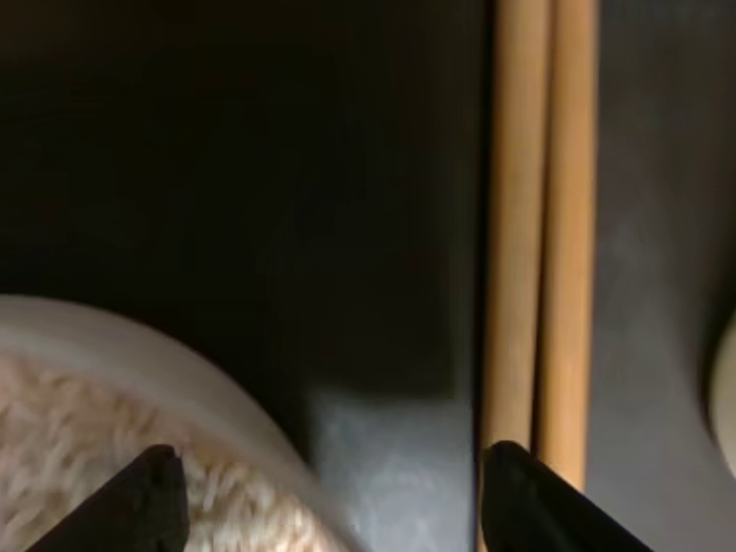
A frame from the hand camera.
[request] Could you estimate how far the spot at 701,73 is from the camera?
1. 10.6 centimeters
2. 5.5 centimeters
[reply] 1
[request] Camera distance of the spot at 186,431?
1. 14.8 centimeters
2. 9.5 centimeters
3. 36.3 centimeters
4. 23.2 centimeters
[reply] 2
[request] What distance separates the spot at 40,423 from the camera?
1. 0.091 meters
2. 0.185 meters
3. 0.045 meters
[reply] 1
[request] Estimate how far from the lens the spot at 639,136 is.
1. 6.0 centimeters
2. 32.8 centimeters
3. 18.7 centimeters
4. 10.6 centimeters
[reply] 4
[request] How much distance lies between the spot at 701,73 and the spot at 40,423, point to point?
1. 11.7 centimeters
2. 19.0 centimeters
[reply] 1
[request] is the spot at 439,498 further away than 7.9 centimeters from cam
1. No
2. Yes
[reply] 2
